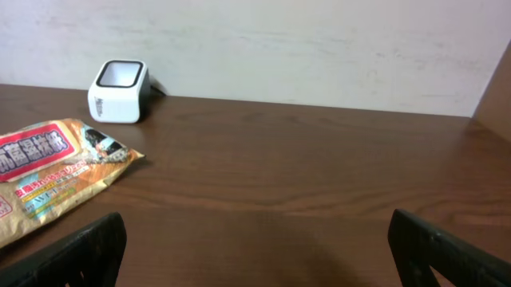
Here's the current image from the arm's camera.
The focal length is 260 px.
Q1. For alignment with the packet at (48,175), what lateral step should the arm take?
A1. Left 0.228 m

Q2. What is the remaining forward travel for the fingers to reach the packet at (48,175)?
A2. 0.169 m

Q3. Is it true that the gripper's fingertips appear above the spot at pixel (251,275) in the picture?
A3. Yes

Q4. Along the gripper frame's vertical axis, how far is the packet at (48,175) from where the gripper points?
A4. Down 0.080 m

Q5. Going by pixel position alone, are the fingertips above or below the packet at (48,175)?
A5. Below

